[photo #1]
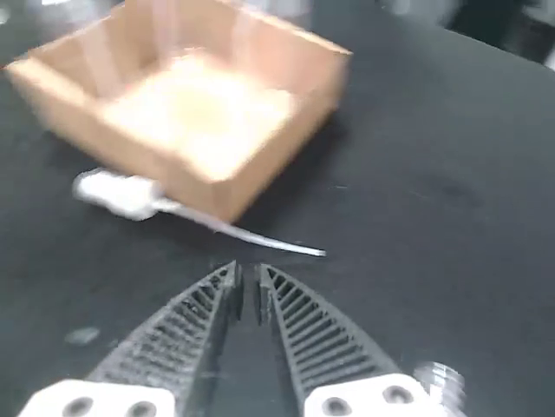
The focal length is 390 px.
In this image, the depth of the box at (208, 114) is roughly 297 mm.
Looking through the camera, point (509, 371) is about 206 mm away.
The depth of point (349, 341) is 93 mm.
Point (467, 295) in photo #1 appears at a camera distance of 227 mm.
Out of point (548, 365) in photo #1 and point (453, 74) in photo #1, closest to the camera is point (548, 365) in photo #1.
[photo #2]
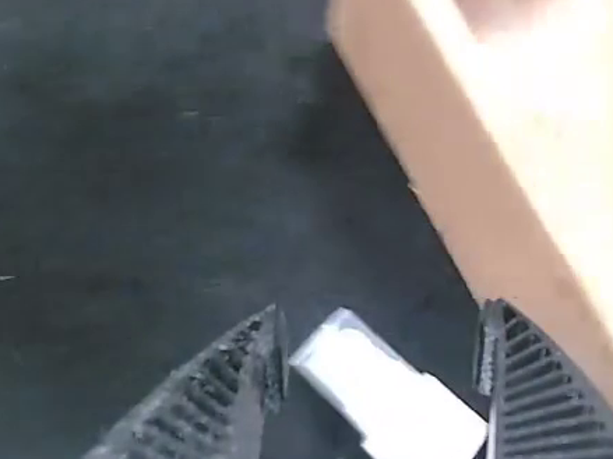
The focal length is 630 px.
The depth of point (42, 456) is 155 mm.
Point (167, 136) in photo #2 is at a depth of 182 mm.
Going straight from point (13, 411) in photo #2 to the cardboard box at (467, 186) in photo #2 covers 122 mm.
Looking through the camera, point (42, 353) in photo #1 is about 199 mm away.
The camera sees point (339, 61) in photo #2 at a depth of 192 mm.
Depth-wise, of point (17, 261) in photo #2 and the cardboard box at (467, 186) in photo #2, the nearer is the cardboard box at (467, 186) in photo #2.
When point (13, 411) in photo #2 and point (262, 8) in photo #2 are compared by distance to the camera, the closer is point (13, 411) in photo #2.
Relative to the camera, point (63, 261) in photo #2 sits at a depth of 169 mm.
